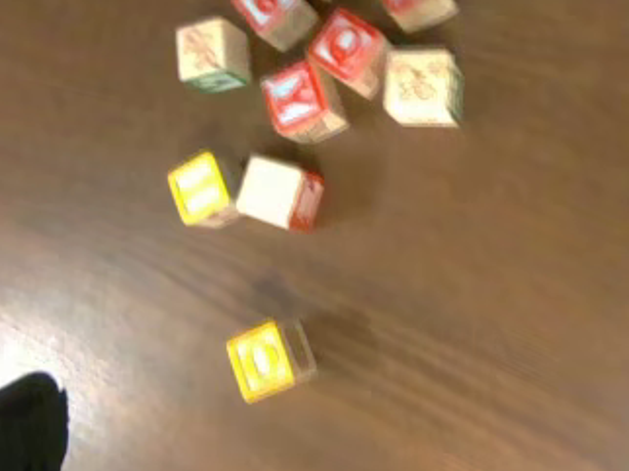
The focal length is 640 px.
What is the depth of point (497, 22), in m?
0.337
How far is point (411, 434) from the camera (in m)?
0.315
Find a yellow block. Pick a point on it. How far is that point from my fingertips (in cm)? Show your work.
Where the fingertips would meet: at (364, 410), depth ~ 9.5 cm
Yellow block: at (256, 346), depth ~ 31.6 cm
Forward = object depth - fingertip depth = 31.6 - 9.5 = 22.1 cm
Right of the fingertips ~ -5.4 cm
Down from the fingertips ~ 5.0 cm
Distance = sqrt(forward**2 + right**2 + down**2) = sqrt(22.1**2 + (-5.4)**2 + 5.0**2) = 23.3 cm
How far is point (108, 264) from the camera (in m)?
0.388
